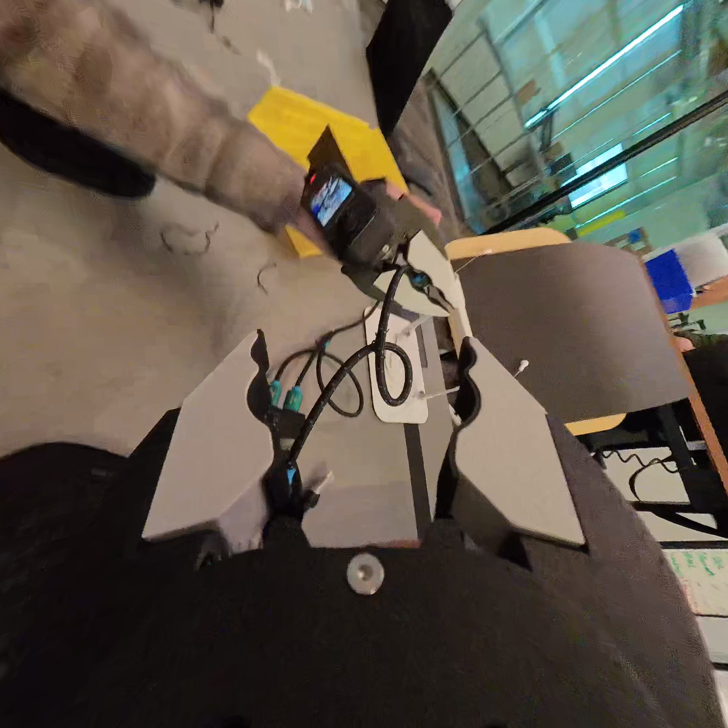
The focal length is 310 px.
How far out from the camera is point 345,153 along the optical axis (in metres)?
0.626

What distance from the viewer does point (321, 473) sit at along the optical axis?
16.34 inches

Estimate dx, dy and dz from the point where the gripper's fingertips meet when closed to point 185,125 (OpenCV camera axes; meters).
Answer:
(-0.148, -0.181, 0.099)

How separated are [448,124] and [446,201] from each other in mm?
1758

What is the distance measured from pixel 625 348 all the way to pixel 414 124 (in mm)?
3924

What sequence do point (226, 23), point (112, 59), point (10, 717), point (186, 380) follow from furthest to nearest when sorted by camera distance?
point (226, 23) > point (186, 380) > point (112, 59) > point (10, 717)

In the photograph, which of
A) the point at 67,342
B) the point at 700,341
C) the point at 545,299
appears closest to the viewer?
the point at 67,342

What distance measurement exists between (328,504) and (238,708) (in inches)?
15.77

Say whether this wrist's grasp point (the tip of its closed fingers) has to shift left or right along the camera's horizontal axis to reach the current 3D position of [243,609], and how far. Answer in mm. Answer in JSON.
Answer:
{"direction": "left", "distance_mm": 18}

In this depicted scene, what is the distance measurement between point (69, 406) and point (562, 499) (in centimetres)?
34.7

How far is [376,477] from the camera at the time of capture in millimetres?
486

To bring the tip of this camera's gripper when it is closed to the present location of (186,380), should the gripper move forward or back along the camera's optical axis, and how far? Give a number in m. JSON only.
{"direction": "forward", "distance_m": 0.175}

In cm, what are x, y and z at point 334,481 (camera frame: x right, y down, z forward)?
(-4.1, 16.4, 42.6)

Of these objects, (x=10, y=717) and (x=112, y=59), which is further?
(x=112, y=59)

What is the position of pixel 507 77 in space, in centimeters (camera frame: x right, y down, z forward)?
(195.7, -390.6, 416.5)

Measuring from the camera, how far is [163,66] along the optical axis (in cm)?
23.5

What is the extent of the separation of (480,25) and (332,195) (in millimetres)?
5737

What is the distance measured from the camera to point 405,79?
1039 millimetres

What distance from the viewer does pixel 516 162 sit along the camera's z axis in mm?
4815

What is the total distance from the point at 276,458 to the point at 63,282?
33.8 cm

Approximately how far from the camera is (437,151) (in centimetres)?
372.5

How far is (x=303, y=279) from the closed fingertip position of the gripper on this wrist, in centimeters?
37.6

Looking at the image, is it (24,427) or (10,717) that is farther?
(24,427)

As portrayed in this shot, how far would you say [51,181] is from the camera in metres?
0.292

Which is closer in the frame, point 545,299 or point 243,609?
point 243,609

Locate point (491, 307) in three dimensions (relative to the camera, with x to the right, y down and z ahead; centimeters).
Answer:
(20.1, -8.9, 48.1)

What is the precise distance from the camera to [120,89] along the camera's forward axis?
9.04 inches
